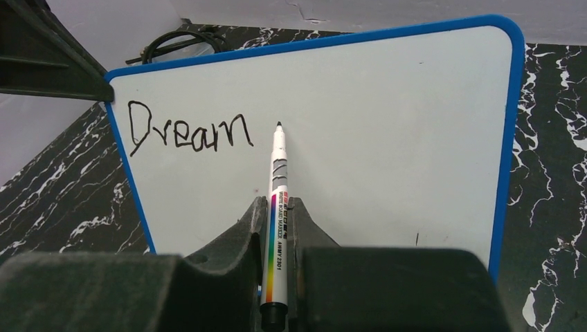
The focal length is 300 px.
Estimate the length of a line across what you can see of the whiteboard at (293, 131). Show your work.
Physical span ≈ 29.8 cm
Edges: (110, 118), (511, 147)
Apparent span = √((511 - 110)² + (147 - 118)²) = 402 px
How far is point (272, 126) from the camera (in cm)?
21.9
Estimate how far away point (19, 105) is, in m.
0.547
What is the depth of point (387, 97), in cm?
19.3
